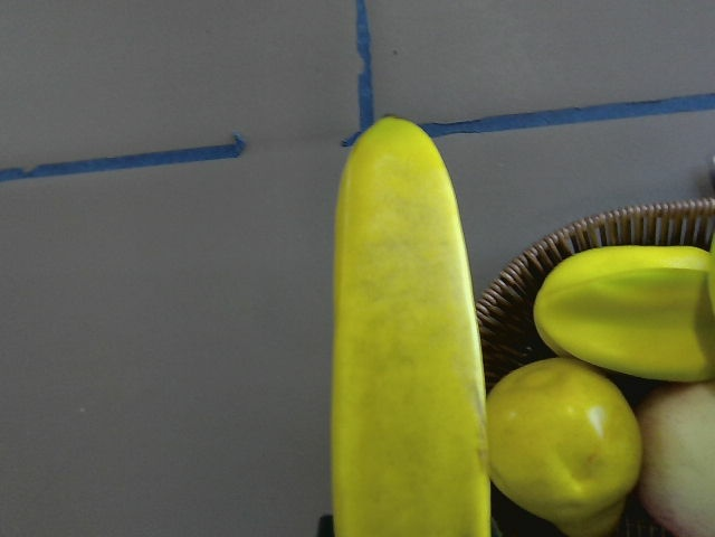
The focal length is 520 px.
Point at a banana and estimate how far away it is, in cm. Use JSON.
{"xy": [410, 469], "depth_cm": 10.4}
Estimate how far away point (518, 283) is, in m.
0.276
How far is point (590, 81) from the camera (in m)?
0.322
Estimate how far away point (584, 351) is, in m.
0.241
